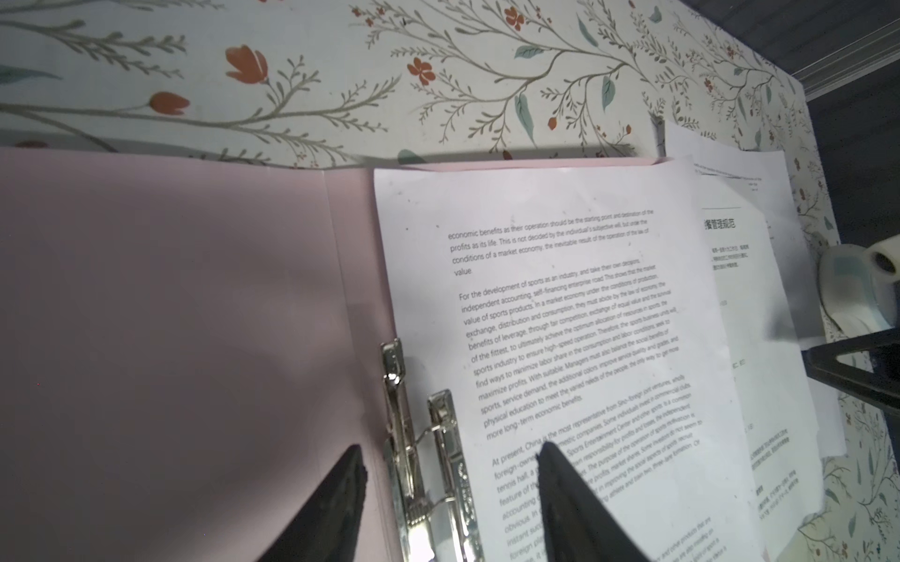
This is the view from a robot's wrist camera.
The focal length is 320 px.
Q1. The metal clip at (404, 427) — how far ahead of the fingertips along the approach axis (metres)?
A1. 0.030 metres

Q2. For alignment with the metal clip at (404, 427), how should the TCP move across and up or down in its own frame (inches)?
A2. 0.7 inches to the left, 0.8 inches down

